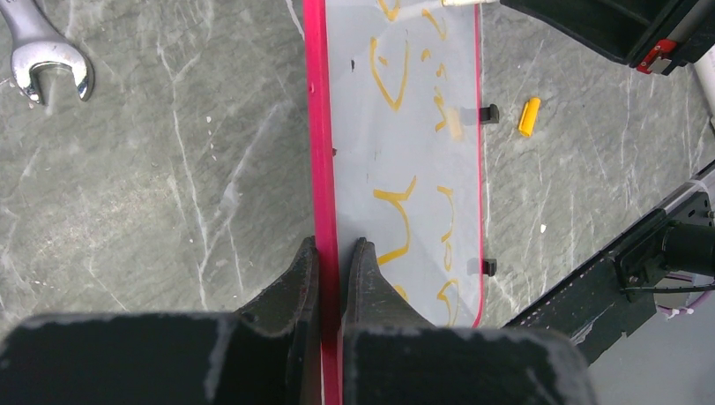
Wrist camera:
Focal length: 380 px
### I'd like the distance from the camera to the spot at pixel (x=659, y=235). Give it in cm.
The distance from the camera to the spot at pixel (x=659, y=235) is 49.9 cm.

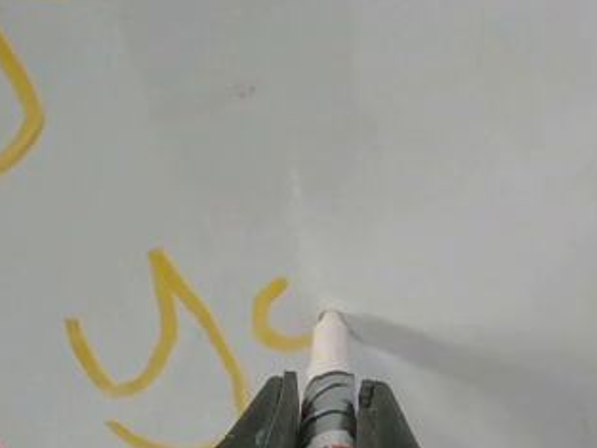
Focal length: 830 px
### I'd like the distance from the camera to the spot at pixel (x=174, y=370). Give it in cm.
The distance from the camera to the spot at pixel (x=174, y=370) is 19.4 cm.

